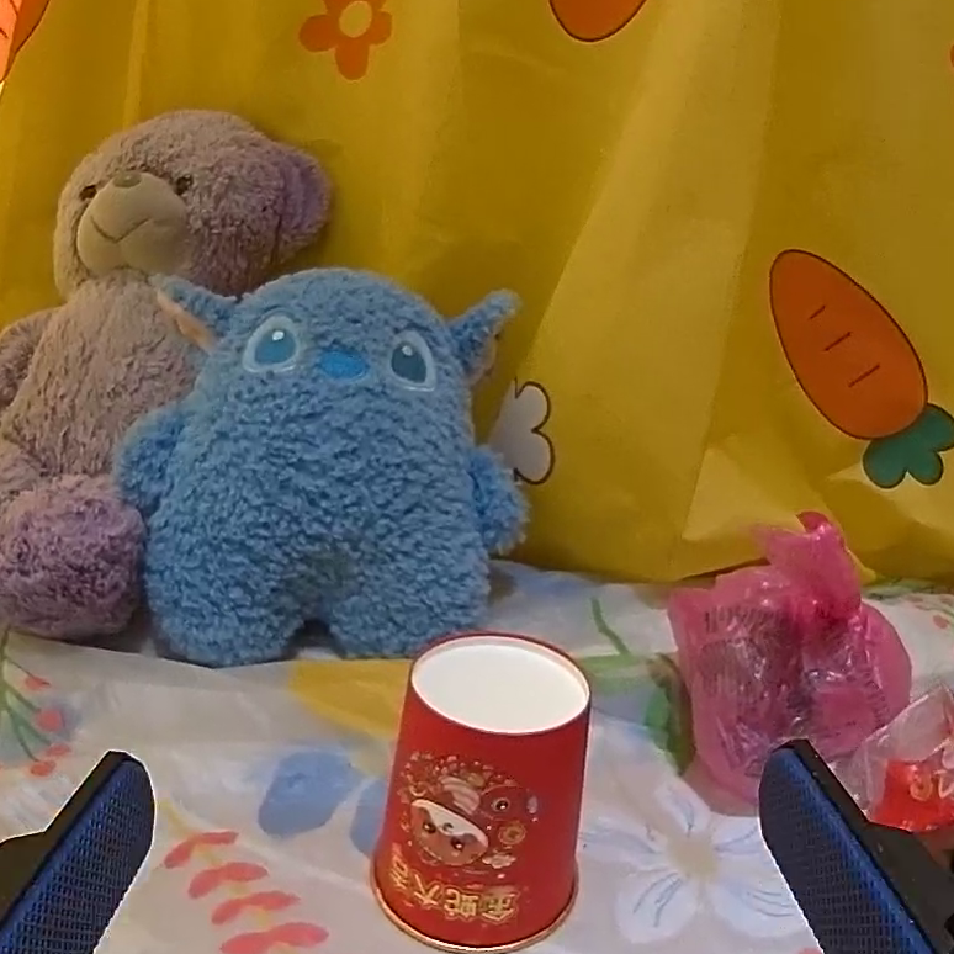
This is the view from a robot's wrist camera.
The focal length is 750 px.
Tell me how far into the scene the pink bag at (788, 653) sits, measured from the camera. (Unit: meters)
0.27 m
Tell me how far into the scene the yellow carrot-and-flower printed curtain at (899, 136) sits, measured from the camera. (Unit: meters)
0.33 m
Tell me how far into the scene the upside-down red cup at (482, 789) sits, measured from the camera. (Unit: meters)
0.19 m
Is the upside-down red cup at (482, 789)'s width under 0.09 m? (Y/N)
Y
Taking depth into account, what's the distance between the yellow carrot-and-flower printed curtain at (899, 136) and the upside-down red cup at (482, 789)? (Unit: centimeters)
42 cm
